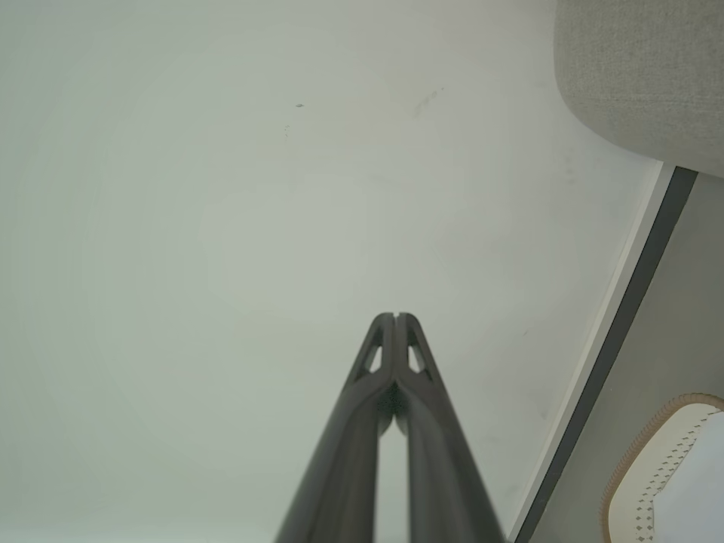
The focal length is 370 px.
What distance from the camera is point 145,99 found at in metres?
0.51

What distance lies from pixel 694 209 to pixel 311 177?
58.8cm

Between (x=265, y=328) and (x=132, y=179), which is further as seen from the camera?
(x=265, y=328)

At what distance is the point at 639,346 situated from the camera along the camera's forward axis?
592 mm

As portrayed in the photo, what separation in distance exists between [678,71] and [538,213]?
0.36 metres

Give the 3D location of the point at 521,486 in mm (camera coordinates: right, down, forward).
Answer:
(367, 500, 771)

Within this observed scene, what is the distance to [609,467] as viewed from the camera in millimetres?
619

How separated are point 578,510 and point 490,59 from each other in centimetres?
87.2

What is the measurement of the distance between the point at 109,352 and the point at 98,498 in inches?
16.26

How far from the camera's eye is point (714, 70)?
16.9 cm

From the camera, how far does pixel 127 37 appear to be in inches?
19.09

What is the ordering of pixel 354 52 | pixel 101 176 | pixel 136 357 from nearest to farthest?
pixel 354 52, pixel 101 176, pixel 136 357

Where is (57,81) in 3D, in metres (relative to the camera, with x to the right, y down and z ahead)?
(-0.390, -0.243, 0.506)

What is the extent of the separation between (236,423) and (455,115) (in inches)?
26.46

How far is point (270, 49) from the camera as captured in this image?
1.587 feet

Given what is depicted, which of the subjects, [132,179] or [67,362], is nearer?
[132,179]

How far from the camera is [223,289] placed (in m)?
0.61

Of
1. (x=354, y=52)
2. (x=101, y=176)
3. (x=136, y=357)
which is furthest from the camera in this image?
(x=136, y=357)

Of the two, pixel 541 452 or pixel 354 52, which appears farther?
pixel 541 452

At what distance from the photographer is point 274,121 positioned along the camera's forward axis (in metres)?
0.52

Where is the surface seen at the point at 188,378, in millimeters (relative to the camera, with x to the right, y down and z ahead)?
(-316, 197, 683)

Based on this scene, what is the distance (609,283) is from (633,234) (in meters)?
0.09

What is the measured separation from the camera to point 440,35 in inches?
18.39
